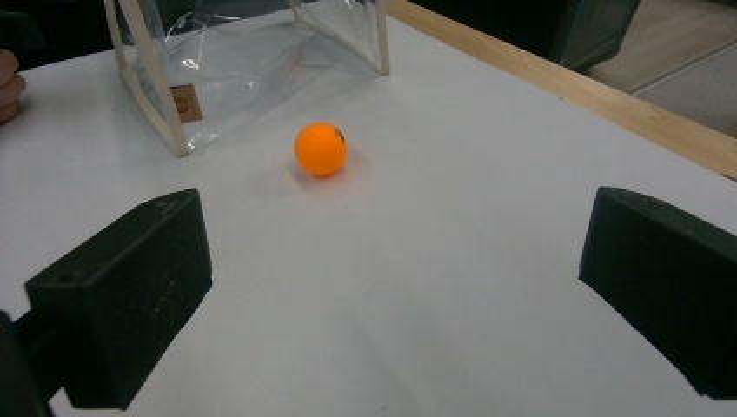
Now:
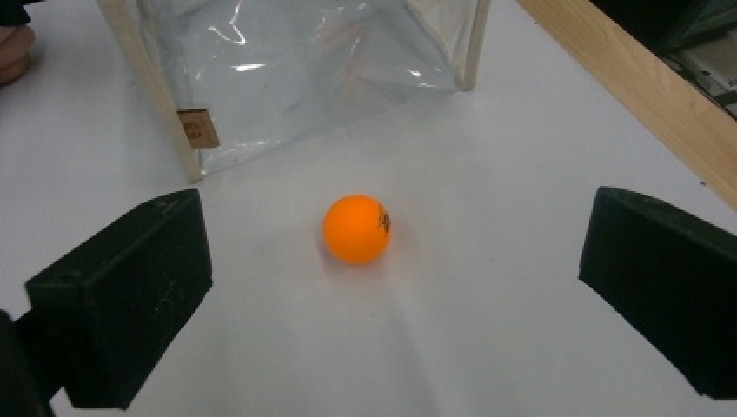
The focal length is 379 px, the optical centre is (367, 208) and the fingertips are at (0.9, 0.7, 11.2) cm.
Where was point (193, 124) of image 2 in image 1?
[182, 98]
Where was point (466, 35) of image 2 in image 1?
[375, 41]
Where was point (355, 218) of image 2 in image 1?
[318, 135]
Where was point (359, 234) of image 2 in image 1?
[322, 143]
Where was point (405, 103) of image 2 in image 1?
[341, 86]
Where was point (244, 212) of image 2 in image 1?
[228, 166]
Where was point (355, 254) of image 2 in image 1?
[322, 161]
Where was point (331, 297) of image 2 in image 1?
[309, 202]
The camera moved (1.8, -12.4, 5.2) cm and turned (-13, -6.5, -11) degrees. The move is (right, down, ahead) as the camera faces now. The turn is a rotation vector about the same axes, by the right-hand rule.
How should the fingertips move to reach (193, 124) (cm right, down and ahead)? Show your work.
Match in image 1: (182, 98)
Lens distortion: small
Corrected for the turn = (182, 98) rotated by (13, 6.5, 11) degrees = (250, -28)
Shift in y = -28 - 124 = -152 px
Pixels from centre = -28 - 208 = -236 px
Depth = (focal length × move down - pixels from centre × move ahead) / shift = (379 × (-12.4) - (-236) × 5.2) / (-152) = (-4699.6 - (-1227.2)) / (-152) = -3472.4 / (-152) = 22.8 cm
Right of the camera = (x - centre x) × depth / focal length = (193 - 367) × 22.8 / 379 = -10.5 cm
Down from the camera = (y - centre y) × depth / focal length = (124 - 208) × 22.8 / 379 = -5.1 cm
Offset = (right, down, depth) - fingertips = (-10.5, -5.1, 22.8) - (0.9, 0.7, 11.2) = (-11.4, -5.8, 11.6) cm
If I closed now, would that point be between the fingertips? no
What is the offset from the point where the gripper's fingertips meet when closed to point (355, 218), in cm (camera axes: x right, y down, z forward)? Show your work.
Match in image 1: (318, 135)
Lens distortion: small
Corrected for the turn = (318, 135) rotated by (13, 6.5, 11) degrees = (384, 37)
Shift in y = 37 - 218 = -181 px
Pixels from centre = 37 - 208 = -171 px
Depth = (focal length × move down - pixels from centre × move ahead) / shift = (379 × (-12.4) - (-171) × 5.2) / (-181) = (-4699.6 - (-889.2)) / (-181) = -3810.4 / (-181) = 21.1 cm
Right of the camera = (x - centre x) × depth / focal length = (355 - 367) × 21.1 / 379 = -0.7 cm
Down from the camera = (y - centre y) × depth / focal length = (218 - 208) × 21.1 / 379 = 0.6 cm
Offset = (right, down, depth) - fingertips = (-0.7, 0.6, 21.1) - (0.9, 0.7, 11.2) = (-1.6, -0.1, 9.9) cm
If I closed now, would that point be between the fingertips? no
